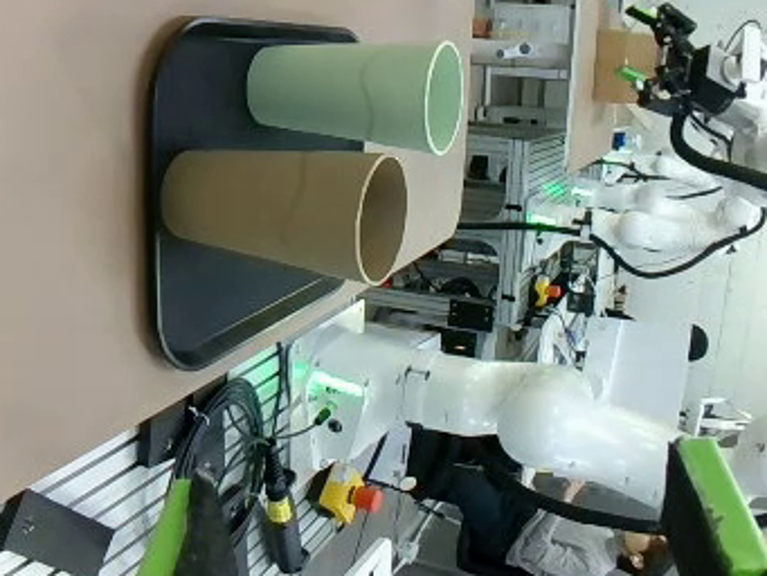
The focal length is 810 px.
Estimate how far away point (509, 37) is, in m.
2.921
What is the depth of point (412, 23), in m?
0.966
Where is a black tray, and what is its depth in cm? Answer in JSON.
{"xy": [214, 298], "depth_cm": 64.0}
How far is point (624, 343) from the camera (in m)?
2.657
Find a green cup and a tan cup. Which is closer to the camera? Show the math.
Green cup: at (394, 95), depth: about 58.1 cm
Tan cup: at (325, 212), depth: about 49.8 cm
Compare the depths: 49.8 < 58.1
Closer: tan cup
